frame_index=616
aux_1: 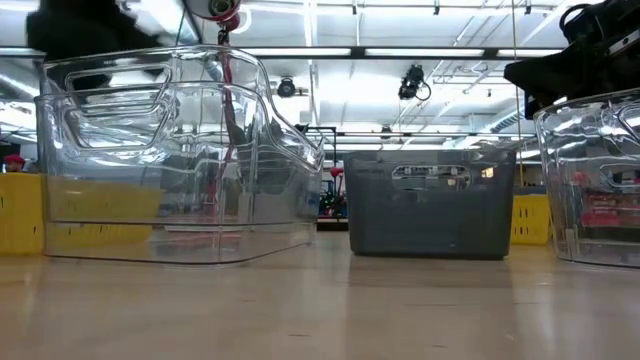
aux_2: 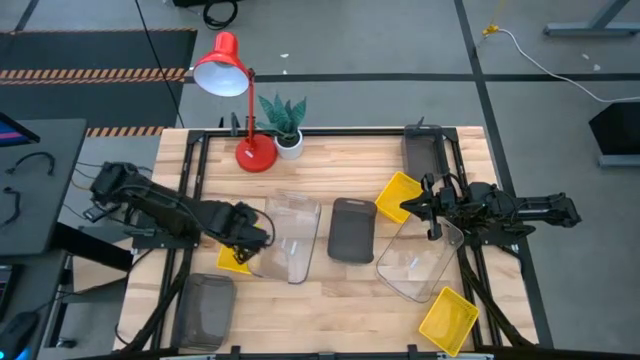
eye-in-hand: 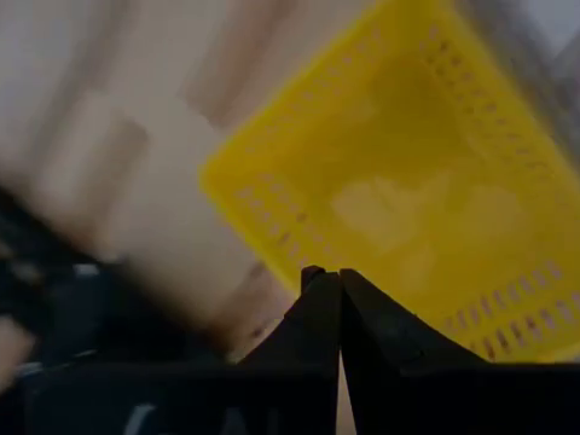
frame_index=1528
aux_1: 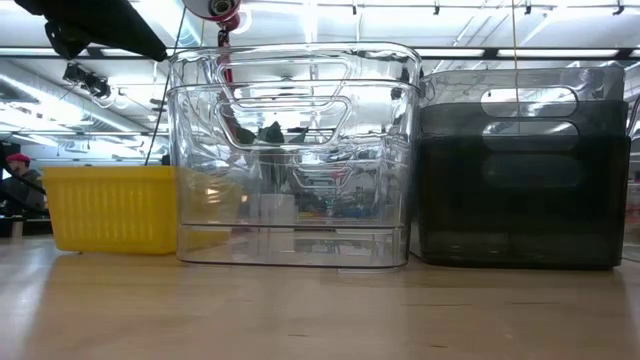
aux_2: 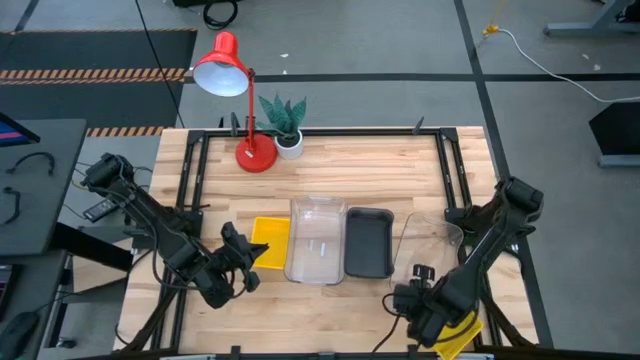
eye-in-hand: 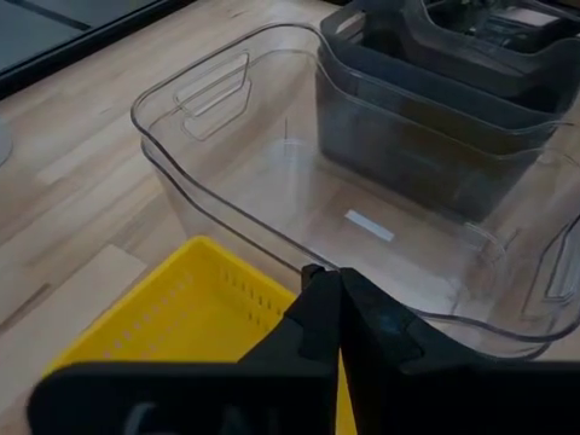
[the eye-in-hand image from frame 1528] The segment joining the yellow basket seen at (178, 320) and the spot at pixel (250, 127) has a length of 9.4 inches.
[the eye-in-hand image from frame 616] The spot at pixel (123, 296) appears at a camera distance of 9.9 inches.
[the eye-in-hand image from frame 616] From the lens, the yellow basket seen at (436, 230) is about 8.1 inches away.
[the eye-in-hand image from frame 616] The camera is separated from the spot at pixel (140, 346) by 10.1 inches.
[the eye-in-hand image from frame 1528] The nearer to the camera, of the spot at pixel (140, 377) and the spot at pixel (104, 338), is the spot at pixel (140, 377).
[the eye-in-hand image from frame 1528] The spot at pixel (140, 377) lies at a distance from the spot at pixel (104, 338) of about 8.0 inches.
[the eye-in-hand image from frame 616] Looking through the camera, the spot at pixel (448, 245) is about 8.2 inches away.
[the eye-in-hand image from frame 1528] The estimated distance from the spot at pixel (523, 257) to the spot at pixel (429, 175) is 4.2 inches.
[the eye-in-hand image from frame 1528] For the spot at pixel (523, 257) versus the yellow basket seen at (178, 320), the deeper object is the spot at pixel (523, 257).
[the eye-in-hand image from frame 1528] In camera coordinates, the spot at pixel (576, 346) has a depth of 11.3 inches.
